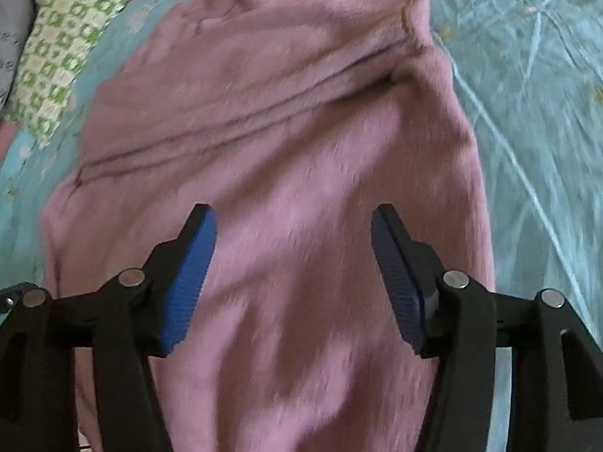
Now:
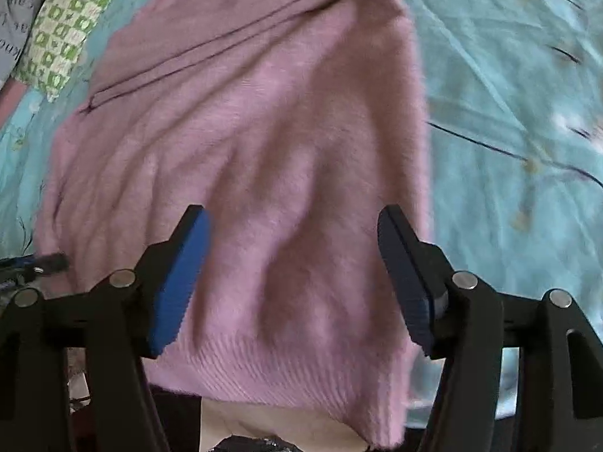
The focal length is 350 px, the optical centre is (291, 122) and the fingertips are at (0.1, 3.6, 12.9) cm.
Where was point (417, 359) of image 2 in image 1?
out of view
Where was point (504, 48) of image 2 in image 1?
[593, 216]
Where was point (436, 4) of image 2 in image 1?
[504, 119]
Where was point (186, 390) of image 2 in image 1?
out of view
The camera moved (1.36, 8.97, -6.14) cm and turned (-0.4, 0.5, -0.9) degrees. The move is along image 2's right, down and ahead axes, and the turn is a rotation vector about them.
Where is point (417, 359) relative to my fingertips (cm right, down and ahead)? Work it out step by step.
Match in image 1: out of view, so can't triangulate
Estimated depth ≈ 12.3 cm
Right of the camera ≈ 5.6 cm
Down from the camera ≈ 10.7 cm
Offset = (right, down, depth) - fingertips = (5.6, 10.7, 12.3) - (0.1, 3.6, 12.9) = (5.5, 7.1, -0.6) cm
Between the fingers? no
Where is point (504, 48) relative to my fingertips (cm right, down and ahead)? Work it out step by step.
Match in image 1: (593, 216)
Lens distortion: too large to triangulate
Estimated depth ≈ 18.3 cm
Right of the camera ≈ 13.1 cm
Down from the camera ≈ -4.5 cm
Offset = (right, down, depth) - fingertips = (13.1, -4.5, 18.3) - (0.1, 3.6, 12.9) = (13.0, -8.1, 5.4) cm
Between the fingers? no
